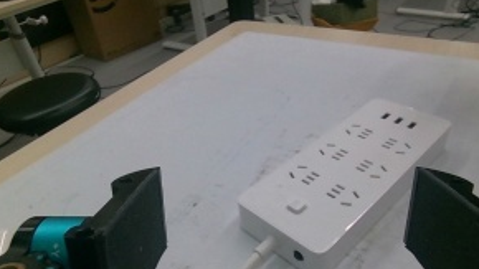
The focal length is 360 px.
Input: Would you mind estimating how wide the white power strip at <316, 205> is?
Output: About 3.5in.
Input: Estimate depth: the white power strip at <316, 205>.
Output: About 10.9in.
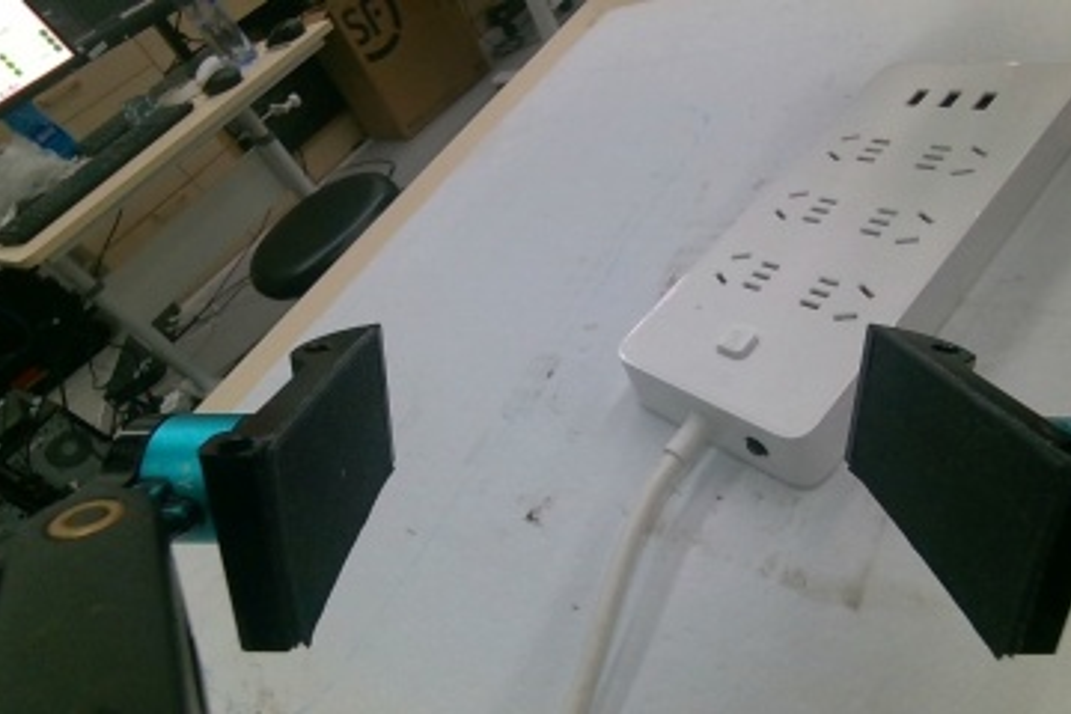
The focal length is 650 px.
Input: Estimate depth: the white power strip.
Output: About 9.6in.
